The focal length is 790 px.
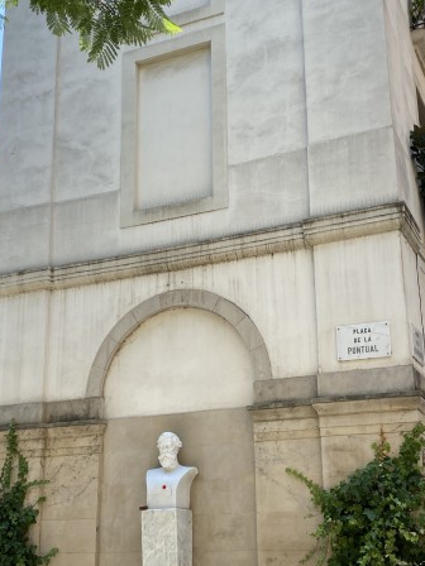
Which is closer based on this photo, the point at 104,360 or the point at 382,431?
the point at 382,431

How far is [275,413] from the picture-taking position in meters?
9.95

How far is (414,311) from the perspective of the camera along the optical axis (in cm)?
1015

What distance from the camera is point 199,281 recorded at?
11.3m

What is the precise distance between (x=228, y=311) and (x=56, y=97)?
5224mm

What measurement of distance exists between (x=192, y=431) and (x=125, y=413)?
3.86 ft

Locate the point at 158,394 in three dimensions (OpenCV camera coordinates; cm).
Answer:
(-76, 158, 1114)

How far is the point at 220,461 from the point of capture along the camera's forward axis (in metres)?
10.3

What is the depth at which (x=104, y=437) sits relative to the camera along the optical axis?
11285mm

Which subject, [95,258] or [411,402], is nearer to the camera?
[411,402]

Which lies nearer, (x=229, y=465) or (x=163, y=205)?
(x=229, y=465)

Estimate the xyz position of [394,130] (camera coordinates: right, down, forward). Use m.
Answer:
(2.36, -1.97, 10.39)

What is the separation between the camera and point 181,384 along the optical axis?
36.2 feet

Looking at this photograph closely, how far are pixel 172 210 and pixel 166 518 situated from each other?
4.54m

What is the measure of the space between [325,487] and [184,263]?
152 inches

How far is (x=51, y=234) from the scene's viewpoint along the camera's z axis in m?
12.8

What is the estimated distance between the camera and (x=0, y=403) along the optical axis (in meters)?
12.2

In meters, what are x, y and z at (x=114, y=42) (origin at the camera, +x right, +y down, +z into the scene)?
(-0.88, -2.15, 7.29)

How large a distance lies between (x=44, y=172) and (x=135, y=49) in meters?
2.46

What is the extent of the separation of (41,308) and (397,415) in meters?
5.88

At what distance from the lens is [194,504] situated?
1032cm
